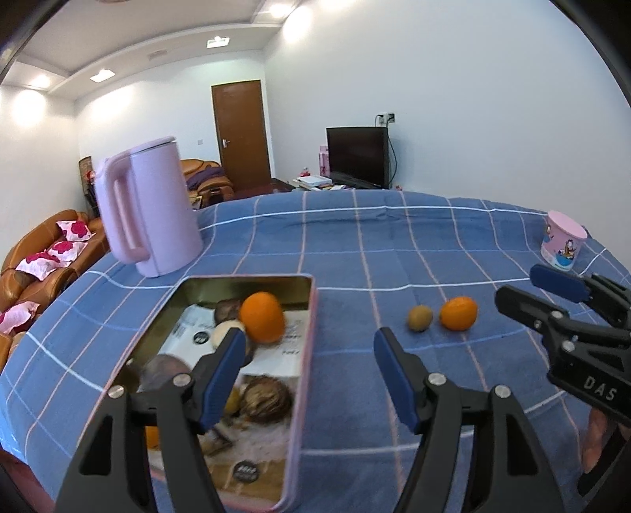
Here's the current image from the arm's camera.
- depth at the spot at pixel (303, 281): 0.8 feet
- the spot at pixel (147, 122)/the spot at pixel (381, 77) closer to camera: the spot at pixel (381, 77)
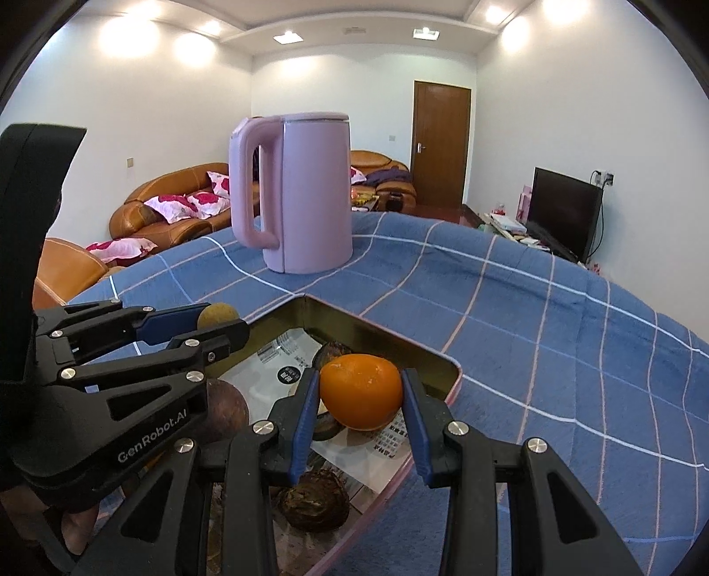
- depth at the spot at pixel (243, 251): 1.3 feet
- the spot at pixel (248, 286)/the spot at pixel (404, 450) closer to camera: the spot at pixel (404, 450)
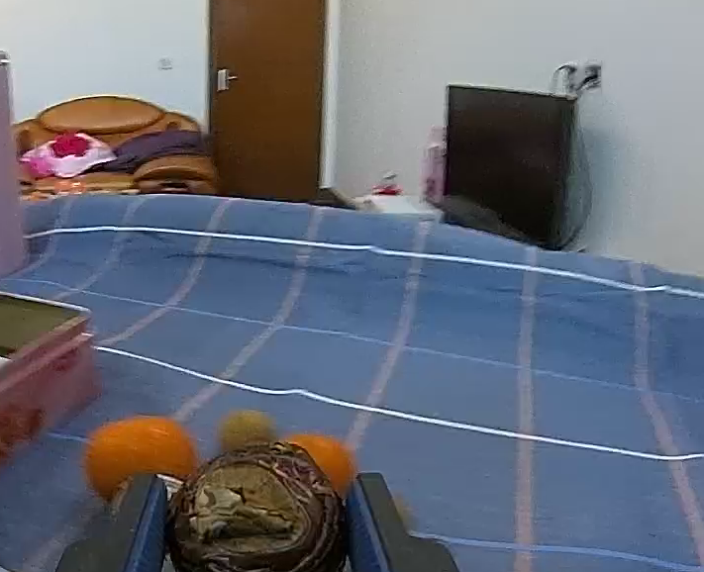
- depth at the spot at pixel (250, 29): 13.5 feet
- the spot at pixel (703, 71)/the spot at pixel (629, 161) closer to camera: the spot at pixel (703, 71)
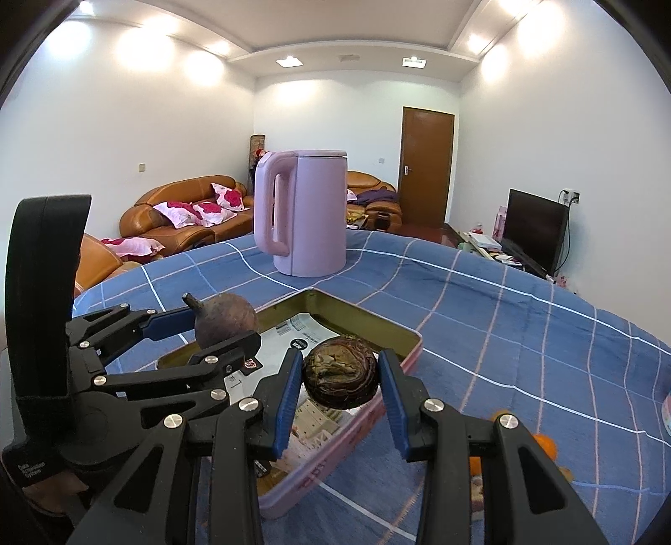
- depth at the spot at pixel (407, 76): 10.0 feet
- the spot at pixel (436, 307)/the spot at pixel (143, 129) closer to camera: the spot at pixel (436, 307)
